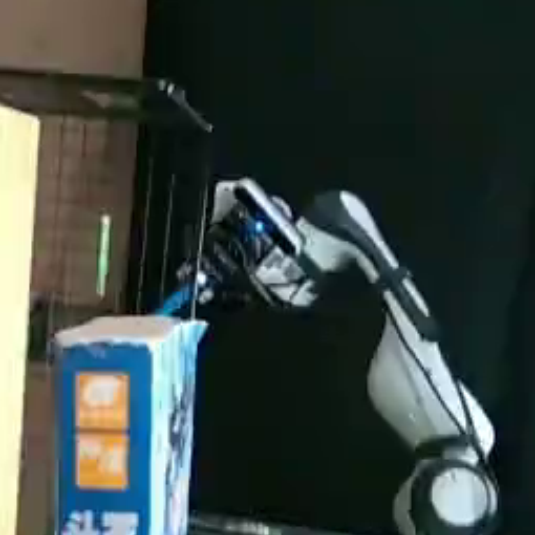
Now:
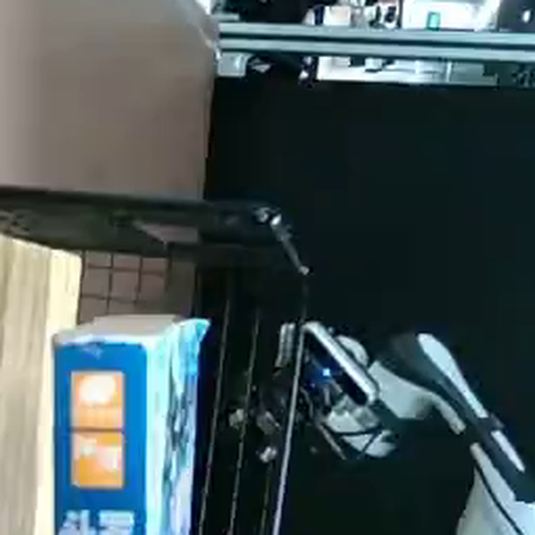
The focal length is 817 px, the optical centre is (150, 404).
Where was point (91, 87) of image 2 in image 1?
out of view
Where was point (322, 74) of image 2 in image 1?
out of view
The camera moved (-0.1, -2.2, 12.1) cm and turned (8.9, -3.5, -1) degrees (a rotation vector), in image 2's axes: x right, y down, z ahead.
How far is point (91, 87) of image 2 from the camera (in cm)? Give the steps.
In image 1: out of view, so can't triangulate
Estimated depth ≈ 80.1 cm
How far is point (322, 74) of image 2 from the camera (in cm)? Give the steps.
In image 1: out of view, so can't triangulate
Estimated depth ≈ 132.7 cm
